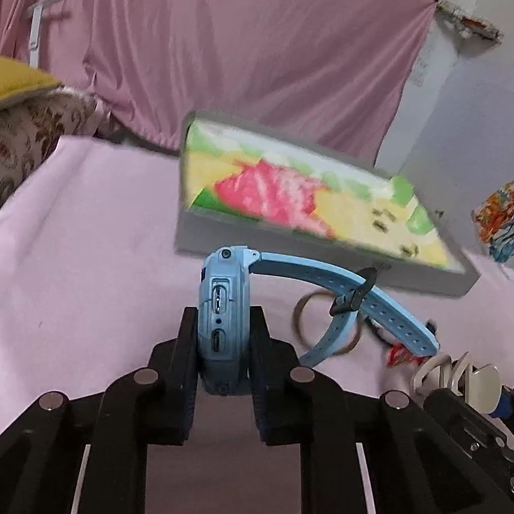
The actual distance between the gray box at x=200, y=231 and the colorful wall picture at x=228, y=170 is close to 146 millimetres.
